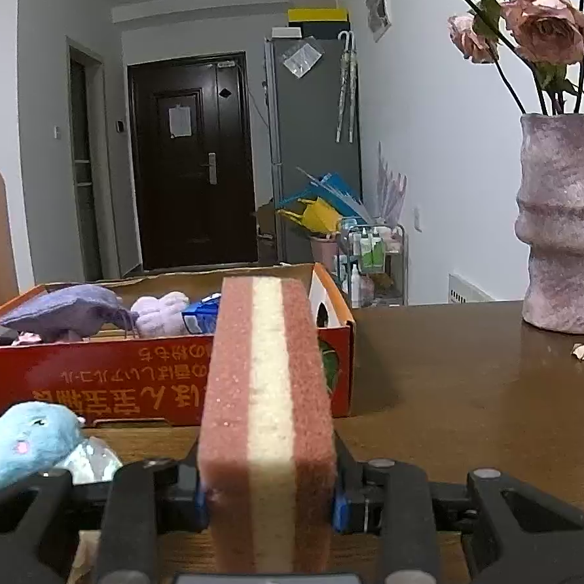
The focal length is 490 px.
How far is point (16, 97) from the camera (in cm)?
233.1
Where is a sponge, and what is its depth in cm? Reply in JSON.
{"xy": [266, 437], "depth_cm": 10.2}
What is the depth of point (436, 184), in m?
1.58
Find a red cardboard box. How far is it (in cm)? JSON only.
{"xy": [113, 378], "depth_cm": 33.5}
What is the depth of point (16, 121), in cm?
237.4
